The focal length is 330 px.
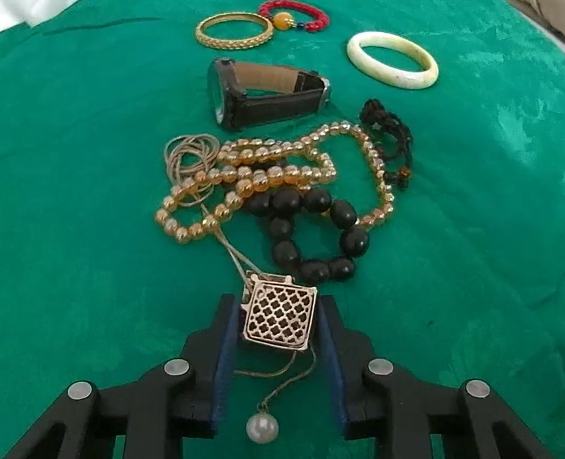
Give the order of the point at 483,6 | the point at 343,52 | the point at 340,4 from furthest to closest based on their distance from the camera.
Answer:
1. the point at 483,6
2. the point at 340,4
3. the point at 343,52

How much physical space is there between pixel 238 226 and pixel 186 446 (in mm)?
95

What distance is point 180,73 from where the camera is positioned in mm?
208

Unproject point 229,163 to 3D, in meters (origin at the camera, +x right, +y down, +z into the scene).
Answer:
(-0.026, -0.033, 0.158)

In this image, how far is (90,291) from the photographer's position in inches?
4.84

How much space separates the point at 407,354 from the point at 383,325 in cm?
1.6

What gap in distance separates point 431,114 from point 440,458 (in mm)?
205

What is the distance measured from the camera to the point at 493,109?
215 millimetres

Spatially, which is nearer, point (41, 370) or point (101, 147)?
point (41, 370)

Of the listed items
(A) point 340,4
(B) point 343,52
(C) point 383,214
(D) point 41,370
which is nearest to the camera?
(D) point 41,370

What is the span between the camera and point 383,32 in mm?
265

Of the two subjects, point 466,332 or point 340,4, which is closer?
point 466,332

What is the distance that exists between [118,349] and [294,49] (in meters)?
0.238

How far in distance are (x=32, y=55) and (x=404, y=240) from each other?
386mm

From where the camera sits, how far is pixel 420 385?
2.85 inches

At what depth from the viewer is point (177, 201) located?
5.83 inches

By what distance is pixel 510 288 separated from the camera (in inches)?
5.27

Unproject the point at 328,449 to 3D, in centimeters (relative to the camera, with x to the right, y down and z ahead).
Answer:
(1.7, 8.0, 9.8)

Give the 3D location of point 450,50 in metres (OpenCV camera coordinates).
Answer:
(0.173, -0.182, 0.265)

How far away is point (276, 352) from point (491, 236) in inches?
4.98

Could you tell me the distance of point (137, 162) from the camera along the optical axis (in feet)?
0.531

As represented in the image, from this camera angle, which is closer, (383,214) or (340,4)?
(383,214)

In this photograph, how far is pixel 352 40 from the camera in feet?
0.762
